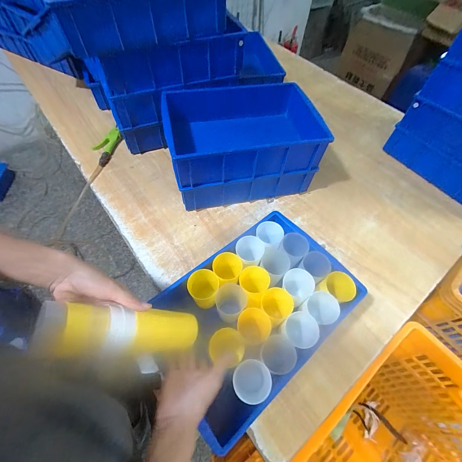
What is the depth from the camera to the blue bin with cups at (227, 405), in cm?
53.0
